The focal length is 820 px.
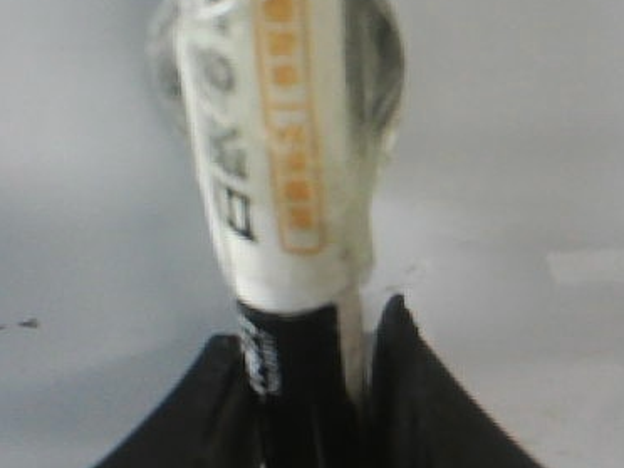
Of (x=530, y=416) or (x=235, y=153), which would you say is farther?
(x=530, y=416)

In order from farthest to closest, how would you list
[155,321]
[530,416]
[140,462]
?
[530,416] > [155,321] > [140,462]

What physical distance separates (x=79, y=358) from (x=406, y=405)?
0.059 meters

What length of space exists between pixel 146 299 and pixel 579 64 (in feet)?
0.240

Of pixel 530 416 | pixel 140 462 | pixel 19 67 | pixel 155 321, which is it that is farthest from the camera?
pixel 530 416

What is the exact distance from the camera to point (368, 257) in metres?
0.103

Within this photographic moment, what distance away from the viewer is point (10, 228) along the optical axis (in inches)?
4.66

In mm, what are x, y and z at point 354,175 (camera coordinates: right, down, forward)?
(5, -7, 94)

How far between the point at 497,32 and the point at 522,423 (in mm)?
80

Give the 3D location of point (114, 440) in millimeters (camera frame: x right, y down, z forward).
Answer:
(-34, 36, 144)

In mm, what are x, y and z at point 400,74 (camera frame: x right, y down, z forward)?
(11, -20, 100)

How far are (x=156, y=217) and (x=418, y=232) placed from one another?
0.042 metres

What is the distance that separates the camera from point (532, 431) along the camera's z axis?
16.1cm

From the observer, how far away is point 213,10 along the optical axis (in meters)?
0.082

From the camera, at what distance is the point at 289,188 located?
3.57 inches

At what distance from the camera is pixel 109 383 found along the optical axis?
137mm

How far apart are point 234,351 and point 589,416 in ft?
0.266

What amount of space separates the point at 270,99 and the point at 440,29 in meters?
0.038

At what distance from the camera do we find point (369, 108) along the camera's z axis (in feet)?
0.308

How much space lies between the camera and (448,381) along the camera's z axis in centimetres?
10.3

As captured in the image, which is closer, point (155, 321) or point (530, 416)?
point (155, 321)

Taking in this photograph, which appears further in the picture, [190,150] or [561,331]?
[561,331]

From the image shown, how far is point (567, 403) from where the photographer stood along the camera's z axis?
6.18 inches
